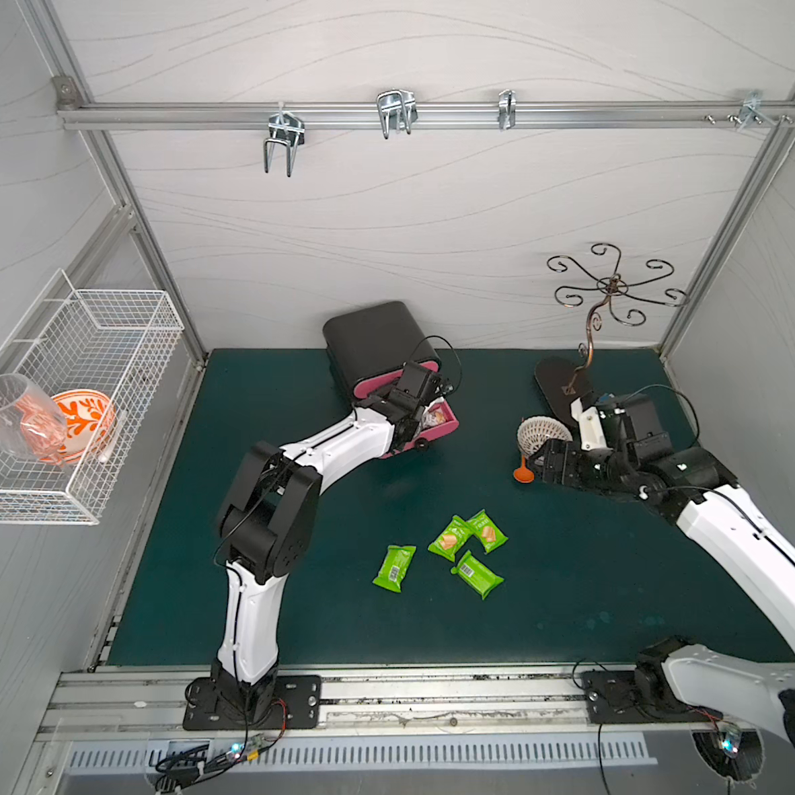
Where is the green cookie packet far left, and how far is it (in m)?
(397, 560), 0.874 m
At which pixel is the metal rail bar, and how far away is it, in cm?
(706, 116), 80.6 cm
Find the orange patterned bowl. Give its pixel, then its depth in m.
(91, 418), 0.685 m
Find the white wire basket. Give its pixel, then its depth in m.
(75, 380), 0.758 m
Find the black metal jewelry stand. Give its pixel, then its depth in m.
(613, 286), 0.905 m
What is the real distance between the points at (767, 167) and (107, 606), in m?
1.445
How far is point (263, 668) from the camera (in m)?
0.644
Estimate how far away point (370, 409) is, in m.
0.708
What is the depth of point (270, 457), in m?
0.546
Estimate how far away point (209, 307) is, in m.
1.175
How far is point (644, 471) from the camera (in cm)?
56.7
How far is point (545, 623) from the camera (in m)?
0.829
